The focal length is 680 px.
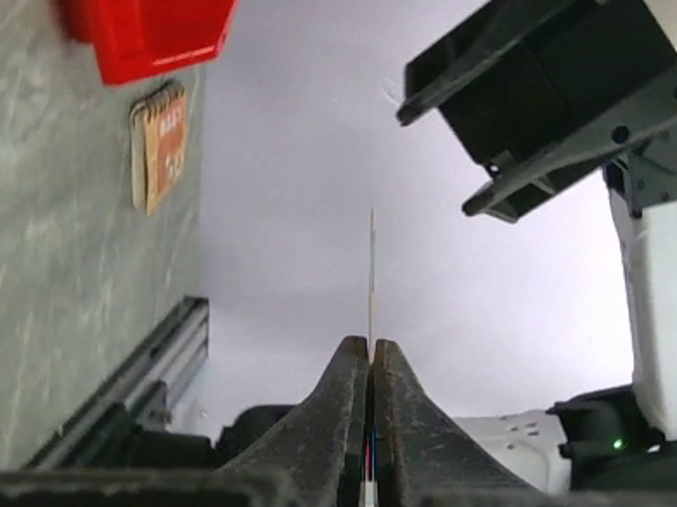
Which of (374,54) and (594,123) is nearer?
(594,123)

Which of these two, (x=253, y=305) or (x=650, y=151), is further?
(x=253, y=305)

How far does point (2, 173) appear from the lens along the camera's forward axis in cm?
33.1

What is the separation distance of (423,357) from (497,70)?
21.97 inches

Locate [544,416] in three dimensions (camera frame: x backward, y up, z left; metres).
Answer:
(-0.486, -0.119, -0.151)

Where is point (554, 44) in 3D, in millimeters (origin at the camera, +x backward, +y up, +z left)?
(-281, 88, -91)

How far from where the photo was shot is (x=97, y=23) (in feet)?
1.161

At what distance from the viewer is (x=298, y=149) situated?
2.478ft

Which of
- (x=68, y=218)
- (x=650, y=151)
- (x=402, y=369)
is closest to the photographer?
(x=402, y=369)

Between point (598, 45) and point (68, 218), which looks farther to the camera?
point (68, 218)

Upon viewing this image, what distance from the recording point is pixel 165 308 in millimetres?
639

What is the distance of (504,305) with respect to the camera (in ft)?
2.558

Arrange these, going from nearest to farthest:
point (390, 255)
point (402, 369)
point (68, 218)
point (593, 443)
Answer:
point (402, 369) → point (68, 218) → point (593, 443) → point (390, 255)

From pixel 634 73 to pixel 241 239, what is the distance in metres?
0.561

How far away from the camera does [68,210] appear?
0.408m

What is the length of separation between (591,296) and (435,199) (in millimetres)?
214

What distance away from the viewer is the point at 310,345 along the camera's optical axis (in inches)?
32.04

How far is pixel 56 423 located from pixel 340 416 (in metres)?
0.376

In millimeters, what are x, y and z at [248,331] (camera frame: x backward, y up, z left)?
(-816, -93, 106)

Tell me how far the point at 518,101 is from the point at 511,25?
3.2 centimetres

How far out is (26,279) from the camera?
0.365m

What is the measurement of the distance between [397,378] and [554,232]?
0.689 meters

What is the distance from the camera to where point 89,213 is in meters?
0.438
